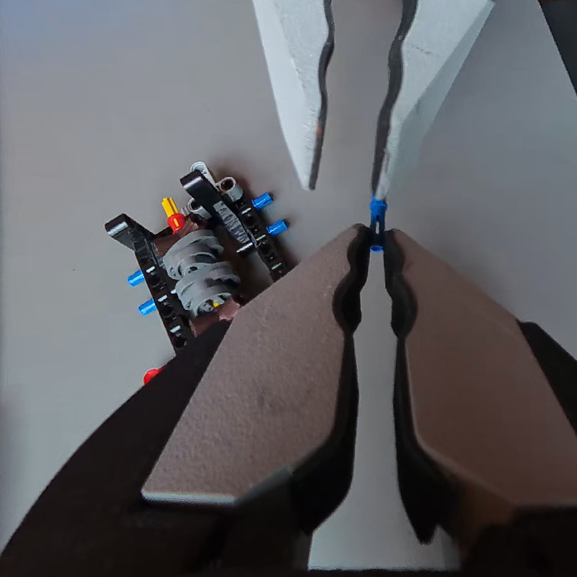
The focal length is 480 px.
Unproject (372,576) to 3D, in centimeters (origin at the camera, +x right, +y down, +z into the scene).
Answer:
(1.0, 3.2, 5.3)

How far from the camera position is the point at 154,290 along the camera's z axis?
22.0cm

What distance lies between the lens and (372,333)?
0.190 metres

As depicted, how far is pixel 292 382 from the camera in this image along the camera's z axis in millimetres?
84

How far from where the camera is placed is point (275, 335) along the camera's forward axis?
0.310 feet

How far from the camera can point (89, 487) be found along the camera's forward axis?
0.239 feet

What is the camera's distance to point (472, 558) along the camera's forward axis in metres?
0.055

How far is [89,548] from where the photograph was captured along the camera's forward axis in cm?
6.5

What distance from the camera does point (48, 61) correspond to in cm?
29.7

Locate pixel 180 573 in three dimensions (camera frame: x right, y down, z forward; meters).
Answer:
(-0.012, 0.034, 0.061)

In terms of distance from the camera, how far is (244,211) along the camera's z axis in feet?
0.711

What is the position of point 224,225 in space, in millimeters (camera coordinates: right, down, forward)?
(-25, -27, 215)
